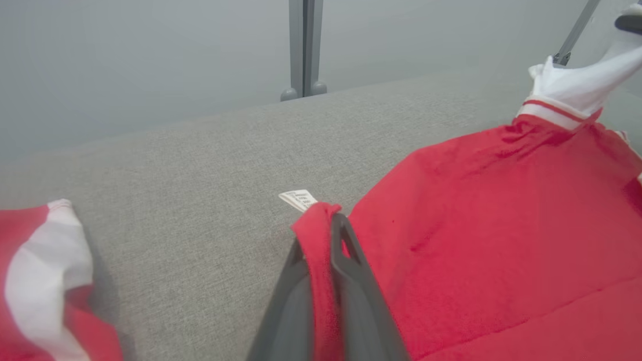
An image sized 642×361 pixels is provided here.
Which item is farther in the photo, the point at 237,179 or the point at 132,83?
the point at 132,83

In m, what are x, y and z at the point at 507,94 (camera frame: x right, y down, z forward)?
(0.254, -0.118, 0.380)

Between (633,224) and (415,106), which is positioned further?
(415,106)

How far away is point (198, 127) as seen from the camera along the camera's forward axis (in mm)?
289

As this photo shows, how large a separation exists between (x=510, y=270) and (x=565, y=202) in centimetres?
9.3

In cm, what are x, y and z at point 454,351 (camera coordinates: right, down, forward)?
(6.3, 8.0, 12.3)

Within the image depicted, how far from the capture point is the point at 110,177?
0.223 m

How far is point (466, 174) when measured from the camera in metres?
0.215

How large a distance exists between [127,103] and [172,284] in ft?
1.511

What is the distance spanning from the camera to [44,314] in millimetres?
104

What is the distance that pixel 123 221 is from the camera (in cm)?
18.6

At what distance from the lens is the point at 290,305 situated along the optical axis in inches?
2.54

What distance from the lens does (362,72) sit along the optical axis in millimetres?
685

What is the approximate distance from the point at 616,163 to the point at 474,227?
7.40 inches

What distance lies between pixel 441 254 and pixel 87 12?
1.762 feet

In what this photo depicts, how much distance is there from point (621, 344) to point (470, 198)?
4.44 inches

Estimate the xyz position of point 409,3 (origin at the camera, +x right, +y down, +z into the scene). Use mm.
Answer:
(191, -381, 621)

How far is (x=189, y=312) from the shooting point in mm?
143

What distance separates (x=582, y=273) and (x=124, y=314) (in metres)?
0.261

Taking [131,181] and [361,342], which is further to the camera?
[131,181]

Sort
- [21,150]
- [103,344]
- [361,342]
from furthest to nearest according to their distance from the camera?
[21,150], [103,344], [361,342]

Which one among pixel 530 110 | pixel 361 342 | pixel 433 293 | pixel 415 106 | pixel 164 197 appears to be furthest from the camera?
pixel 415 106

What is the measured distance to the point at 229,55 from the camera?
524 millimetres
